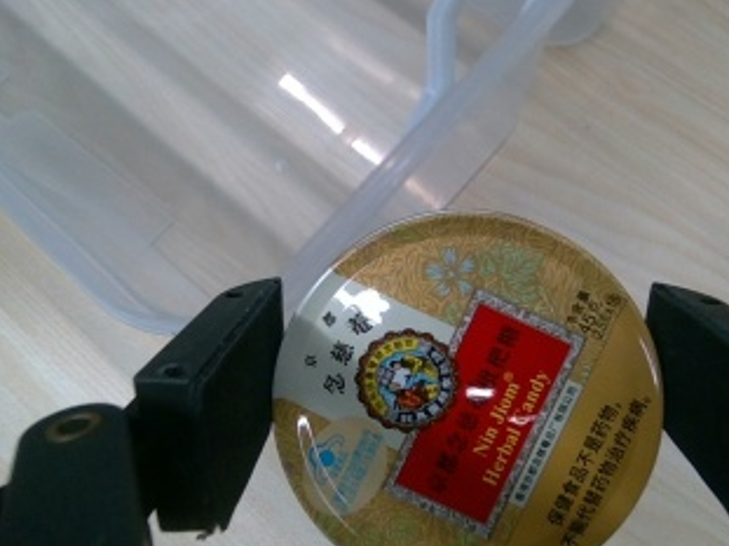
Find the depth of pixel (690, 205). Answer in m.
0.226 m

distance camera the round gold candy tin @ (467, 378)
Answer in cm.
7.5 cm

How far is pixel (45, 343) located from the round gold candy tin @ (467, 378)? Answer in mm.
226 mm

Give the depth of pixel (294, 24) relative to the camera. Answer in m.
0.270 m

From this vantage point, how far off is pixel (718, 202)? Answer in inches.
8.9 in

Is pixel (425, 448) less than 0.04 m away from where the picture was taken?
nope

